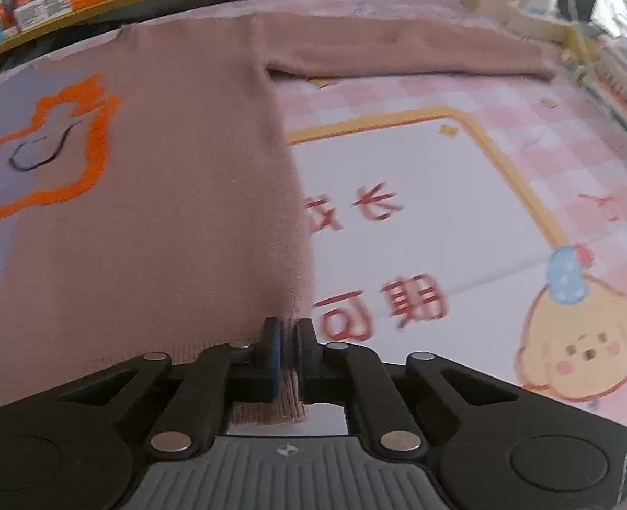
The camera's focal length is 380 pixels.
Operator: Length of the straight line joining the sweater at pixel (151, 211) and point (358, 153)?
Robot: 131 mm.
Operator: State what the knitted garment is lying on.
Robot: The garment is lying on a pink-and-white checked surface with a white panel printed with red Chinese characters.
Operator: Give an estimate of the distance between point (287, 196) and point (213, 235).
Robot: 44 mm.
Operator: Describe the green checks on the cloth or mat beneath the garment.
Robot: The checks are pink and white, not green.
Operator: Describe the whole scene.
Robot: A dusty-pink knitted garment with an orange-outlined design is spread on a pink-and-white checked surface. Beside it is a white panel with a yellow border, red Chinese characters and a cartoon face near its corner. A black two-jaw gripper reaches in from the bottom, with its jaws at the garment's edge.
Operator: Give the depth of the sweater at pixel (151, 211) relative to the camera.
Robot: 208 mm.
